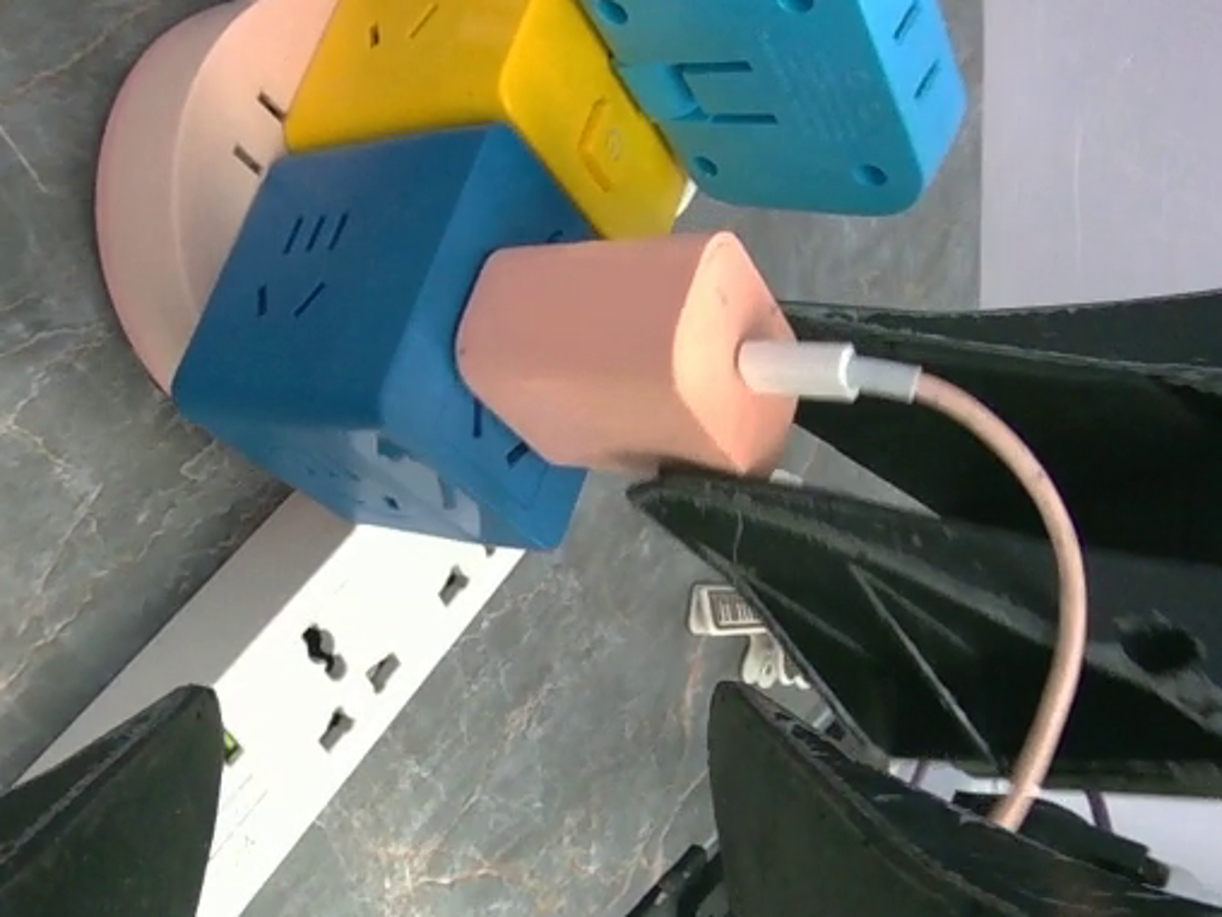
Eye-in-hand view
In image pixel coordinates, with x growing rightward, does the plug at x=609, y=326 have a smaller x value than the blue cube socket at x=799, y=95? yes
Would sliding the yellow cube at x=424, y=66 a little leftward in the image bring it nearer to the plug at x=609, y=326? no
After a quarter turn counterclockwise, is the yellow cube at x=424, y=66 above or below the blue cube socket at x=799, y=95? below
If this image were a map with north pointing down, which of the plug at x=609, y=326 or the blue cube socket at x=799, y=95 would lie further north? the plug
